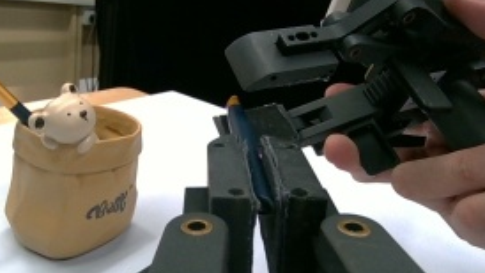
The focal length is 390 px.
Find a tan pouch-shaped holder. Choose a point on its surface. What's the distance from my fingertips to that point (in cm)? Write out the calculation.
Where the fingertips would meet: at (246, 170), depth ≈ 11.2 cm
Tan pouch-shaped holder: at (73, 188), depth ≈ 21.9 cm
Ahead = object depth - fingertip depth = 21.9 - 11.2 = 10.7 cm
Right of the fingertips ≈ -8.9 cm
Down from the fingertips ≈ 1.3 cm
Distance = √(ahead² + right² + down²) = √(10.7² + (-8.9)² + 1.3²) = 14.0 cm
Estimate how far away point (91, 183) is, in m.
0.224
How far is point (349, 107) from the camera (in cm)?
20.5
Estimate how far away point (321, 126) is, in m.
0.201
